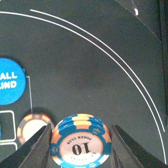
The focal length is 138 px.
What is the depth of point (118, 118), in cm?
15.4
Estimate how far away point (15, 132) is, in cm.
14.8
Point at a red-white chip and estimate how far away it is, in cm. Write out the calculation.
Pixel: (31, 125)
Edges: (17, 133), (49, 117)
Apparent size = √((49 − 17)² + (133 − 117)²) = 36 px
Physical size ≈ 3.8 cm
Depth = focal length × physical size / apparent size = 138 × 3.8 / 36 = 14.6 cm
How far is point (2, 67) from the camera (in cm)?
13.9
